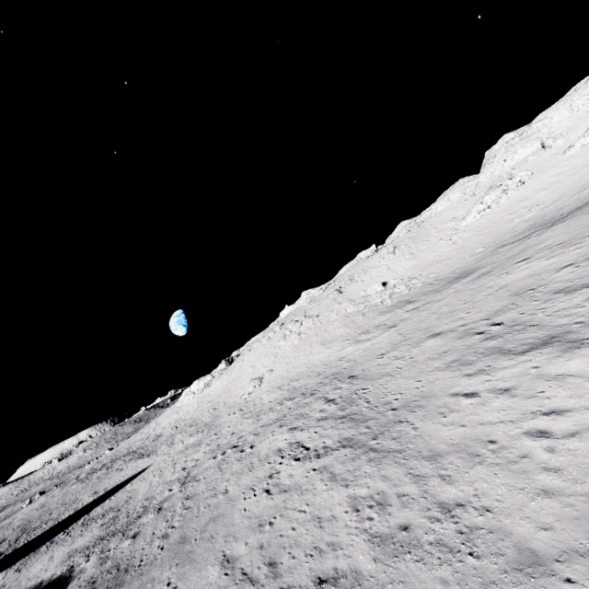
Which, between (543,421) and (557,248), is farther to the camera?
(557,248)

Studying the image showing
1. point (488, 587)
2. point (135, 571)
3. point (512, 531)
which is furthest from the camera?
point (135, 571)

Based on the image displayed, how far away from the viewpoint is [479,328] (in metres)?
17.2

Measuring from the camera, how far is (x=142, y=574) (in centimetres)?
1299

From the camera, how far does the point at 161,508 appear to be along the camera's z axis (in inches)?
773

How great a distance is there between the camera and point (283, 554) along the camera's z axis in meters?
9.91

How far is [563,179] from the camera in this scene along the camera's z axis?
3800 cm

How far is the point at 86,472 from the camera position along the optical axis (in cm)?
4941

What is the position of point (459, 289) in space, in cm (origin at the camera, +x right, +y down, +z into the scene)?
(1478, -45, 2634)

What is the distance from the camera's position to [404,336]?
2339 centimetres

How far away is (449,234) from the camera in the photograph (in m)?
46.3

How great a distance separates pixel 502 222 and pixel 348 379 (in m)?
33.6

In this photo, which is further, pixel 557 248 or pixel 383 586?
pixel 557 248

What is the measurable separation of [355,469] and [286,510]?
10.7 feet

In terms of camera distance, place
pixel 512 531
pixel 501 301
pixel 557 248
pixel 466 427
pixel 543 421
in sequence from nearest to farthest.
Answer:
pixel 512 531
pixel 543 421
pixel 466 427
pixel 501 301
pixel 557 248

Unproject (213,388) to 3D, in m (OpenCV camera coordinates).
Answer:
(-14.18, 16.62, 51.88)

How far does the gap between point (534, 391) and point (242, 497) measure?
45.1 feet

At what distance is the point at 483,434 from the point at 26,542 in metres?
41.5

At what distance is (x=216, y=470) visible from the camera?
66.8 ft

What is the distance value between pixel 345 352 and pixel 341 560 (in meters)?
21.5

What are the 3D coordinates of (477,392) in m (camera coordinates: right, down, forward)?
(7.71, 4.13, 12.42)

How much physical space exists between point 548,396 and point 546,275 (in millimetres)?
11459

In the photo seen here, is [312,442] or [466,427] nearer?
[466,427]
